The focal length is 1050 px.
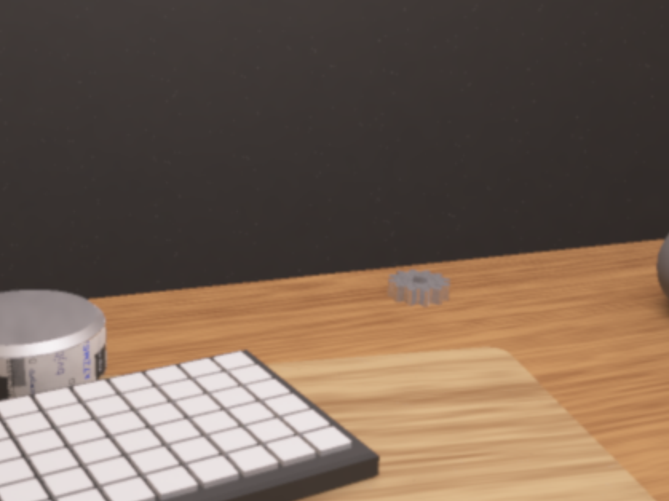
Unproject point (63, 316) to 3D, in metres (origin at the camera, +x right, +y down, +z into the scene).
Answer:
(-0.143, 0.035, 0.553)

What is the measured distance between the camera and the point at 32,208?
963 millimetres

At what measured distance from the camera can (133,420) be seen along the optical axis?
0.486m

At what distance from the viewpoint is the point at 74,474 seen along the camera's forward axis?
43.9 centimetres

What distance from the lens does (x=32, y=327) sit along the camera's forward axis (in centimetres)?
53.8

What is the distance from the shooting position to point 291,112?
3.379 ft

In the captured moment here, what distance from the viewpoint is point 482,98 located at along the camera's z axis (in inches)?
43.56

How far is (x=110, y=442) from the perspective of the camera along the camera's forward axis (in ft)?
1.526

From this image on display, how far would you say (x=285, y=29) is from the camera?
1.001m

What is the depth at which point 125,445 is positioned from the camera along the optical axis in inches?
18.23

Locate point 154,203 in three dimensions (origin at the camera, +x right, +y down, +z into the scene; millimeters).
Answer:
(-173, -45, 1006)

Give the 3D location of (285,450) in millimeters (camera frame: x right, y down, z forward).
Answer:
(-22, 89, 464)
